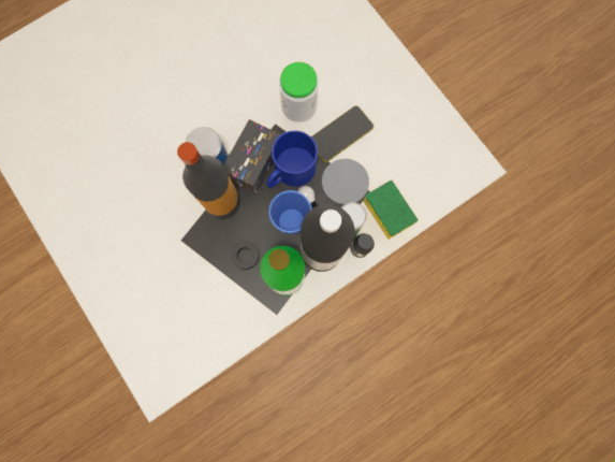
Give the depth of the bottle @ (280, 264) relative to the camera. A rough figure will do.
24 inches.

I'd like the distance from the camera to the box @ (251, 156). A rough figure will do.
35 inches.

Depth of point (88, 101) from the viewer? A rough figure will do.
39 inches.

